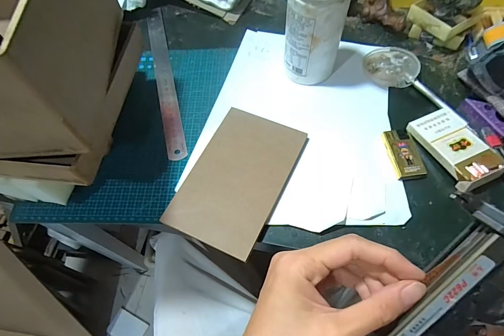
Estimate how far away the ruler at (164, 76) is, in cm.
46.4
